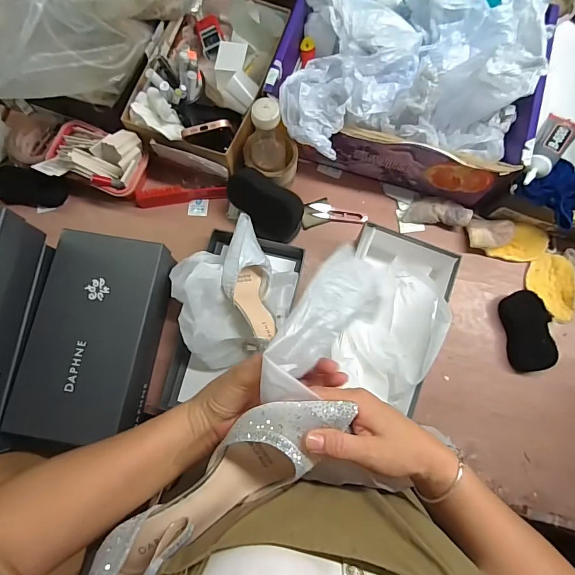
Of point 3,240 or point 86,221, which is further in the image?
point 86,221

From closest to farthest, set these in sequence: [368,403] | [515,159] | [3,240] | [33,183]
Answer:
1. [368,403]
2. [3,240]
3. [515,159]
4. [33,183]

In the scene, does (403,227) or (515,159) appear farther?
(403,227)

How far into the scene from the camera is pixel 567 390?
625 millimetres

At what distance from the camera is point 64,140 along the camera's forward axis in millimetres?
649

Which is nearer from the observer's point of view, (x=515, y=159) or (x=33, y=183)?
(x=515, y=159)

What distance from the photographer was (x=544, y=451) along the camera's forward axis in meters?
0.600

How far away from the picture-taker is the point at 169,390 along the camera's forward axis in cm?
61.6

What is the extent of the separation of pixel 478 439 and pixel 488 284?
0.257 meters

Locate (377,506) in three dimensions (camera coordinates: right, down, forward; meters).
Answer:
(0.076, 0.184, 0.322)

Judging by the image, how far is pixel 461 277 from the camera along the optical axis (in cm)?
66.7

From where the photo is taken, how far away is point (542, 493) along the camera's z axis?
58.5 centimetres

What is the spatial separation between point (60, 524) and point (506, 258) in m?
0.699

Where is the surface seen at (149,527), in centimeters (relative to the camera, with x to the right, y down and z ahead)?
(-11.3, 19.8, 31.6)

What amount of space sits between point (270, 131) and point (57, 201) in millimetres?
425

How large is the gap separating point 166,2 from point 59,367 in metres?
0.587

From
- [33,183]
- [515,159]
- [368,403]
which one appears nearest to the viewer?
[368,403]

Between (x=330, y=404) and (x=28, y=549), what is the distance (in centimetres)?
25.5

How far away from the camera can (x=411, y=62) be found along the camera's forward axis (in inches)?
21.50

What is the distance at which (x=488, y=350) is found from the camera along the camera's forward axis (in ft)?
2.098

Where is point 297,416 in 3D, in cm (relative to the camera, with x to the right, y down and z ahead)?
(0.8, 10.4, 30.8)

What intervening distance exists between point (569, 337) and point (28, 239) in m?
0.858

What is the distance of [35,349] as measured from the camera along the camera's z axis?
549 mm
